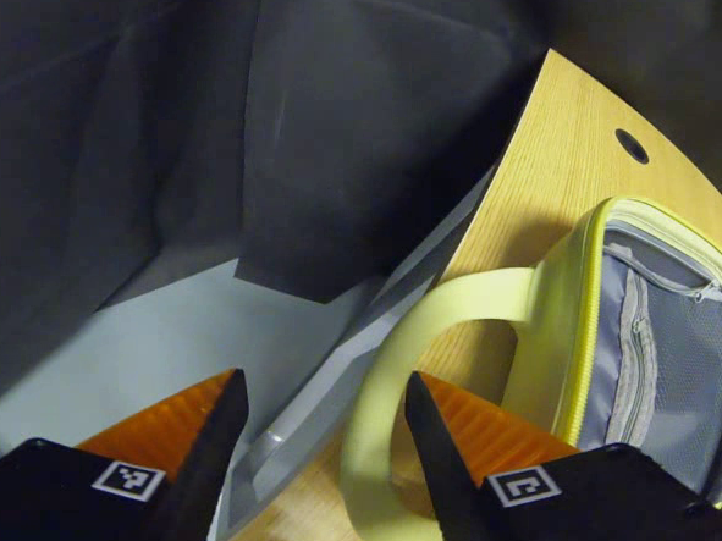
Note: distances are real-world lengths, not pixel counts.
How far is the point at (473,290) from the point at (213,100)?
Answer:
529 mm.
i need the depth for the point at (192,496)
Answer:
73 mm.
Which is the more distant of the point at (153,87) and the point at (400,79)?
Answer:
The point at (400,79).
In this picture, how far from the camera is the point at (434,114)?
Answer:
561 mm.
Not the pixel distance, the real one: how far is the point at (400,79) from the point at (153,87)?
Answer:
355 mm.
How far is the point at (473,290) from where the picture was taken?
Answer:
171 mm.
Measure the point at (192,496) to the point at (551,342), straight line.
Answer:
145 mm.
